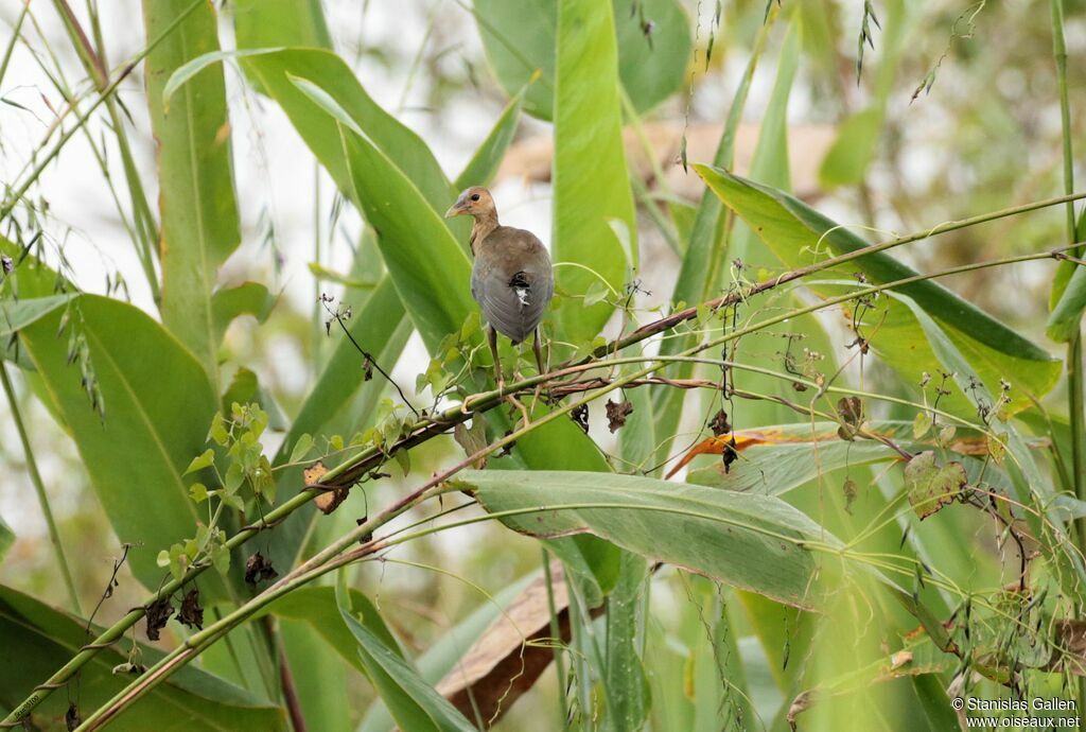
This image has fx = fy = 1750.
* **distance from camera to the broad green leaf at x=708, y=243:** 222 centimeters
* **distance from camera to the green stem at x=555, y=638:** 196 centimeters
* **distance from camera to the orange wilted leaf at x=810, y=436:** 194 centimeters
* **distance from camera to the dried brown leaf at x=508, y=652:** 225 centimeters
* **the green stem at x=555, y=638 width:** 1 centimeter
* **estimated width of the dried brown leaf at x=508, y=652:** 9 centimeters
